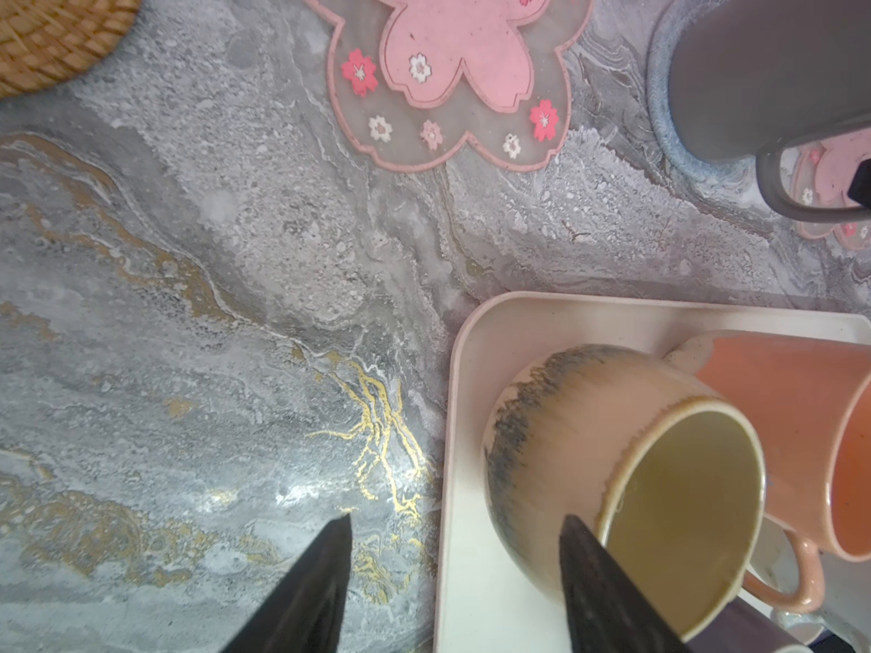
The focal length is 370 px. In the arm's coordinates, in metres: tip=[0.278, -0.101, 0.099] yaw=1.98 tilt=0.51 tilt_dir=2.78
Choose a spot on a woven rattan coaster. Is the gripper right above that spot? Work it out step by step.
Woven rattan coaster: pixel (64, 28)
Going straight down, the gripper lands at: (382, 418)
Offset right in the picture ≈ -0.101 m
Offset up in the picture ≈ 0.136 m
Picture right, in the arm's axes = (cos(yaw), sin(yaw)) = (cos(1.98), sin(1.98)) = (-0.398, 0.917)
Picture up, in the arm's axes = (-sin(yaw), cos(yaw)) = (-0.917, -0.398)
Move = offset right × picture right + offset up × picture up = -0.101 × (-0.398, 0.917) + 0.136 × (-0.917, -0.398) = (-0.085, -0.147) m
Target = tip + move = (0.278, -0.101) + (-0.085, -0.147) = (0.193, -0.248) m
Length of the move = √((-0.085)² + (-0.147)²) = 0.170 m
Lined up (within 0.02 m)? 0.170 ≥ 0.02, so no
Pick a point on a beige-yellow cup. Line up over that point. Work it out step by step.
Beige-yellow cup: pixel (616, 444)
Going straight down, the gripper lands at: (382, 418)
Offset right in the picture ≈ 0.056 m
Offset up in the picture ≈ 0.013 m (measured in the arm's xy plane; from this camera angle, the point appears below the landing spot)
Picture right, in the arm's axes = (cos(yaw), sin(yaw)) = (cos(1.98), sin(1.98)) = (-0.398, 0.917)
Picture up, in the arm's axes = (-sin(yaw), cos(yaw)) = (-0.917, -0.398)
Move = offset right × picture right + offset up × picture up = 0.056 × (-0.398, 0.917) + 0.013 × (-0.917, -0.398) = (-0.034, 0.046) m
Target = tip + move = (0.278, -0.101) + (-0.034, 0.046) = (0.244, -0.055) m
Length of the move = √((-0.034)² + 0.046²) = 0.057 m
Lined up to begin with (within 0.02 m)? 0.057 ≥ 0.02, so no
